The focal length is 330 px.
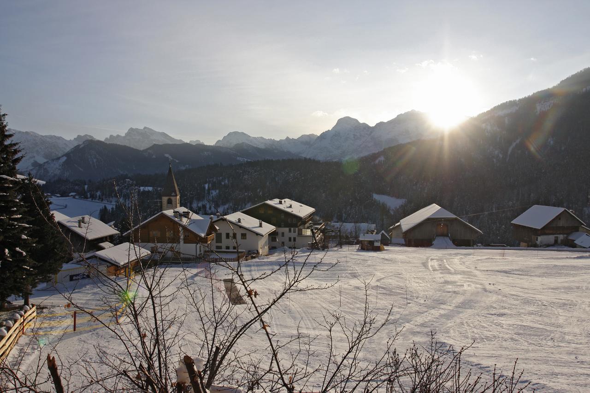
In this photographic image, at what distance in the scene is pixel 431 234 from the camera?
147ft

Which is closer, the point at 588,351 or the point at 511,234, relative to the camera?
the point at 588,351

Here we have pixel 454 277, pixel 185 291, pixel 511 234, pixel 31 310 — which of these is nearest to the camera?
pixel 31 310

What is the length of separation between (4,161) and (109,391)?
54.1 feet

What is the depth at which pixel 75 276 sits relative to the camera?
23656mm

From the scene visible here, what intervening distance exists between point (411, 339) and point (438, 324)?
2.16m

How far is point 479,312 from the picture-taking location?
14.7 m

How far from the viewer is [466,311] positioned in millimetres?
14914

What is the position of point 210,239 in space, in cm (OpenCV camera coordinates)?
(-901, 457, 3550)

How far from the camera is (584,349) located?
1057 cm

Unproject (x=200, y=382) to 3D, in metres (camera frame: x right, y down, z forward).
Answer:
(-0.73, 1.45, 2.59)

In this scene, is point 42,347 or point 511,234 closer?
point 42,347

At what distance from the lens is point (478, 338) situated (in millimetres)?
11875

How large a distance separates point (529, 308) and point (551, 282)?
6.89 meters

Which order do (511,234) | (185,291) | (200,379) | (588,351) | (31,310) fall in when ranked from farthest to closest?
(511,234) > (185,291) > (31,310) > (588,351) > (200,379)

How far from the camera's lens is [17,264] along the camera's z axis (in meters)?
14.7

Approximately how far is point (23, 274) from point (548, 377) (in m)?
19.8

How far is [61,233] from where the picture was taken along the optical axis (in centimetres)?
382

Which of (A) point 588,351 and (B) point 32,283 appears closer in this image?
(A) point 588,351

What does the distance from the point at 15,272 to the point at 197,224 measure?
21015mm

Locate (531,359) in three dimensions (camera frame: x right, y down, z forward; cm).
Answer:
(710, 489, 1002)

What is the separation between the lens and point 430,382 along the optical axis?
3.62 meters

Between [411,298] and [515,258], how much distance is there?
17515 mm
